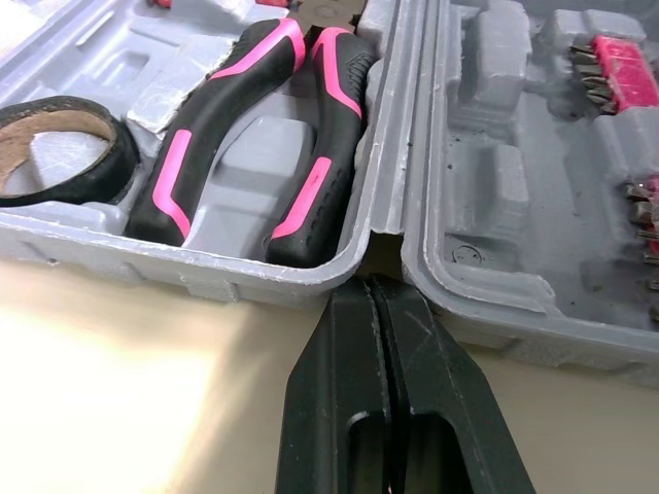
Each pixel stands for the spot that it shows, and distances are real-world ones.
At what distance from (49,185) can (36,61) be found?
0.056m

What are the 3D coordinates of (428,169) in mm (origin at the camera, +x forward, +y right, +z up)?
(98, 23, 19)

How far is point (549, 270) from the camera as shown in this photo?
4.24 inches

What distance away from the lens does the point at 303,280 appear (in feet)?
0.270

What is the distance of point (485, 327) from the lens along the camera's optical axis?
0.270ft

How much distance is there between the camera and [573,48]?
0.502ft

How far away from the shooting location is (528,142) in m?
0.135

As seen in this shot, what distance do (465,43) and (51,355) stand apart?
0.162 metres

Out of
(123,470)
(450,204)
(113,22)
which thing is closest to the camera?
(123,470)

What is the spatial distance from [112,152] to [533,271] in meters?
0.115

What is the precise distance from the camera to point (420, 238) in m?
0.085

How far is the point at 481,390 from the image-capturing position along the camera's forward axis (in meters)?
0.060

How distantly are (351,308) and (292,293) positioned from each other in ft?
0.060

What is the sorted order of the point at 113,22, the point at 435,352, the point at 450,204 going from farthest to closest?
the point at 113,22 > the point at 450,204 > the point at 435,352

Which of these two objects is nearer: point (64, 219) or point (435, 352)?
point (435, 352)

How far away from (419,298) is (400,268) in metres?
0.021

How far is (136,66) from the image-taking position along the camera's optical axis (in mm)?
139

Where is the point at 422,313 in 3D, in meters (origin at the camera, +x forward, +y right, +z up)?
(0.072, 0.016, -0.012)

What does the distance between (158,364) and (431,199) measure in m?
0.076

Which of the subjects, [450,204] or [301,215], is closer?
[301,215]

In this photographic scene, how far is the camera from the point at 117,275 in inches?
3.93

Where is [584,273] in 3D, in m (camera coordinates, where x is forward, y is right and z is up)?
(0.107, 0.066, -0.007)

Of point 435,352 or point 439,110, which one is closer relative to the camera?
point 435,352
